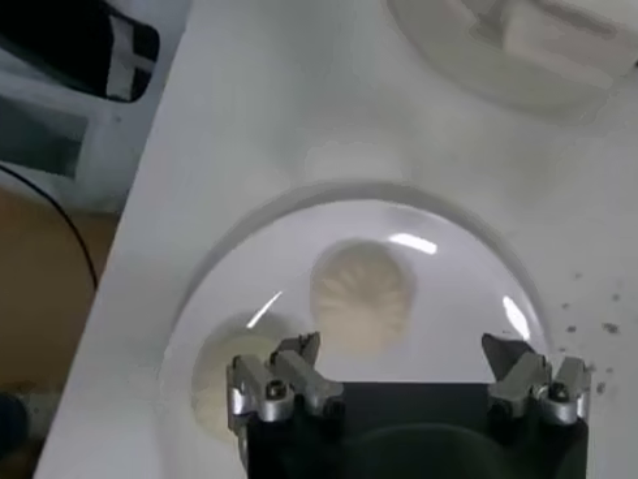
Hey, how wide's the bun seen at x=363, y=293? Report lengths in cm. It's about 8.6 cm across.
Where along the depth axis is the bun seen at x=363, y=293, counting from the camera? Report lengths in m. Approximately 0.364 m.
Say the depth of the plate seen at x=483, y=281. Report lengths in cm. I'd estimate 36.9 cm.
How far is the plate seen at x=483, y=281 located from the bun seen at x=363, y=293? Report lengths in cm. Best guess: 10.4 cm.
